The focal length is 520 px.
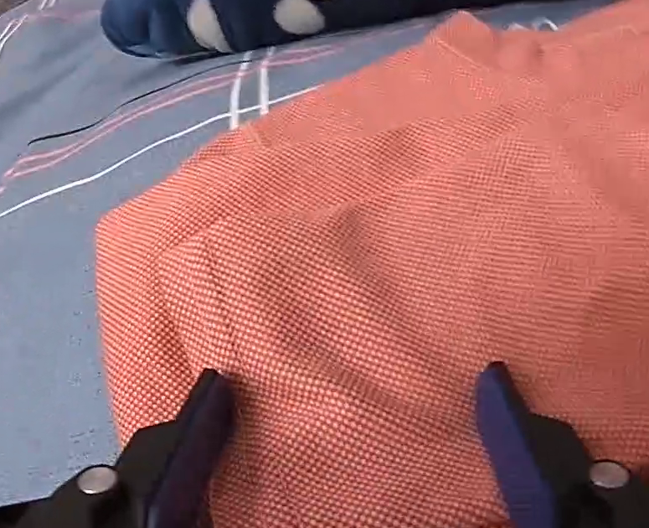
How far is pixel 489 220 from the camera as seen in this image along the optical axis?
141mm

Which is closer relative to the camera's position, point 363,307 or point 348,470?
point 348,470

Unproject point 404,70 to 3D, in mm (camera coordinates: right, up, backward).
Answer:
(31, 76, -191)

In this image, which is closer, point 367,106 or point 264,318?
point 264,318

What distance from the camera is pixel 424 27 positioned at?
0.760 feet

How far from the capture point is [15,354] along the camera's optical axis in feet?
0.549

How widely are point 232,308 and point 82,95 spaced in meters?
0.286

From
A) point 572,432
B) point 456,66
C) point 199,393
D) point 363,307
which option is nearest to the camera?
point 572,432

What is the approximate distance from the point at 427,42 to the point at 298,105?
0.060 meters

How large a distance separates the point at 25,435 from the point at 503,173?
176 millimetres

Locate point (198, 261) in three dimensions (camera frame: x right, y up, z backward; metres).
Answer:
(-0.034, 0.001, -0.137)

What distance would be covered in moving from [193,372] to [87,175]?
0.145 metres

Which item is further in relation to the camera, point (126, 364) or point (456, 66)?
point (456, 66)

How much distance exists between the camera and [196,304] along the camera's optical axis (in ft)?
0.429

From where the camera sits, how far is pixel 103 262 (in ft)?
0.512

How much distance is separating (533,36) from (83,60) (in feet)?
1.196

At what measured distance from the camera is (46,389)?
0.498 ft

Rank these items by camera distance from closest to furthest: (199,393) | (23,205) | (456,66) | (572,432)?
(572,432) → (199,393) → (456,66) → (23,205)

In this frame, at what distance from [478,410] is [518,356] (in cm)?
1.7

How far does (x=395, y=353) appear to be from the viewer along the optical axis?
0.119m

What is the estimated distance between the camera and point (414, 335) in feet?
0.400

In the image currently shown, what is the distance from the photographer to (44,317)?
6.81 inches

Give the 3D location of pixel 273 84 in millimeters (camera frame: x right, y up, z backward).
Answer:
(-24, 81, -223)
